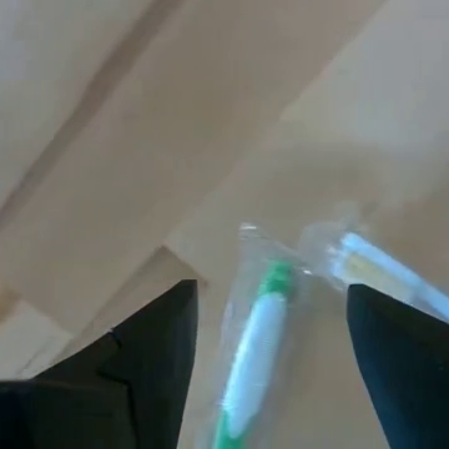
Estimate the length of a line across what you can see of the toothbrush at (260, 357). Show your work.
Physical size ≈ 1.5 cm
Edges: (236, 350), (274, 361)
Size in the image = √((274 − 236)² + (361 − 350)²) = 40 px
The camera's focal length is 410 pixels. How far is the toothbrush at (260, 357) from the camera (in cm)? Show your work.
Depth = focal length × physical size ÷ size in the image = 410 × 1.5 ÷ 40 = 15.4 cm
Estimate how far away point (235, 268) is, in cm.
14.0
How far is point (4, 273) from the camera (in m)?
0.143
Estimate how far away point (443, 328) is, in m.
0.078
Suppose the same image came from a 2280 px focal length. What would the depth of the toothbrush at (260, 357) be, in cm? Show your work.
Depth = focal length × physical size ÷ size in the image = 2280 × 1.5 ÷ 40 = 85.5 cm
